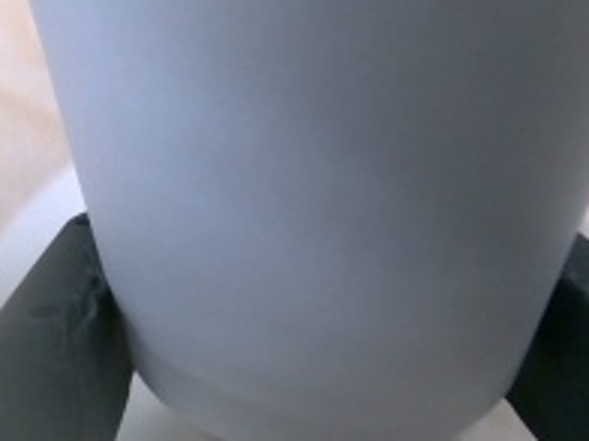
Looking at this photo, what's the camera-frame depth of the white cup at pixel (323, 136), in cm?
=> Close to 4.7 centimetres.
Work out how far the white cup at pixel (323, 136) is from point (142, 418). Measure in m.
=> Just about 0.089 metres.
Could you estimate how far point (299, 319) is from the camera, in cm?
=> Roughly 6.0 centimetres.
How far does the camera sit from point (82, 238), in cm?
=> Approximately 8.7 centimetres.
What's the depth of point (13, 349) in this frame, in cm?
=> It's about 6.7 centimetres away.
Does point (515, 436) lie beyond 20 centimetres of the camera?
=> no
